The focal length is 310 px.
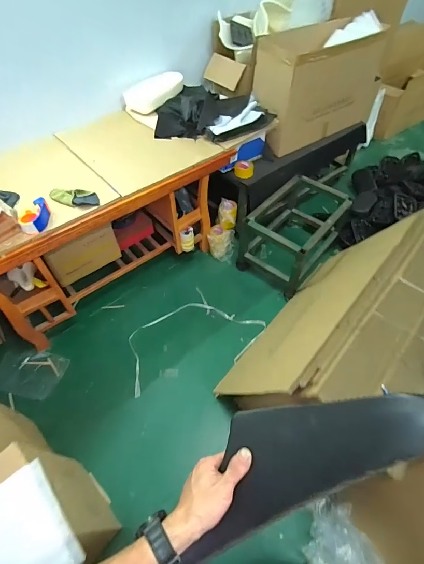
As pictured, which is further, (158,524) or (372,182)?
(372,182)

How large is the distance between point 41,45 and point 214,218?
47.53 inches

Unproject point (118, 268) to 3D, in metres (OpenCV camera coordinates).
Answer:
(-0.550, -0.078, 1.801)

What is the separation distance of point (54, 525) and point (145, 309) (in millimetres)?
1196

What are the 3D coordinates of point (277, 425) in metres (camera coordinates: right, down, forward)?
(0.091, 0.201, 0.428)

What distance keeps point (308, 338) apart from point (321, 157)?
4.964 feet

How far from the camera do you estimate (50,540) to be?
736 millimetres

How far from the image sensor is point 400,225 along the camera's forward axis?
1400 millimetres

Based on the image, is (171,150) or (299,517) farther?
(171,150)

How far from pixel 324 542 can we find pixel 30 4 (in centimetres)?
244.9

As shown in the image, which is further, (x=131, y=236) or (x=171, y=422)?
(x=131, y=236)

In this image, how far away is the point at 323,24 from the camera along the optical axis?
1.829 meters

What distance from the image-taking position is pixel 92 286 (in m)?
1.750

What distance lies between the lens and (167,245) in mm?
1869

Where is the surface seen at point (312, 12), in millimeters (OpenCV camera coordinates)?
(575, -1546, 1756)

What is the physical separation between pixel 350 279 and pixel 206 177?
2.927ft

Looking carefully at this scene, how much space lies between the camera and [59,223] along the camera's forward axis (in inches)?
47.46

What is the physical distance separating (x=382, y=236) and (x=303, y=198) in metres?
0.957

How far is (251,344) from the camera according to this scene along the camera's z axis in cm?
155.8

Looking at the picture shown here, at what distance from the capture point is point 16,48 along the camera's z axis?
4.551 ft

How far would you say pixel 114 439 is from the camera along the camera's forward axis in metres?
1.334

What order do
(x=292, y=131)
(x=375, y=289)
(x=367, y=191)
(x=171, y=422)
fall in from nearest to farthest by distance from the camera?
(x=375, y=289)
(x=171, y=422)
(x=292, y=131)
(x=367, y=191)

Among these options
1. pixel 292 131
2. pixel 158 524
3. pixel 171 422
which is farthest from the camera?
pixel 292 131
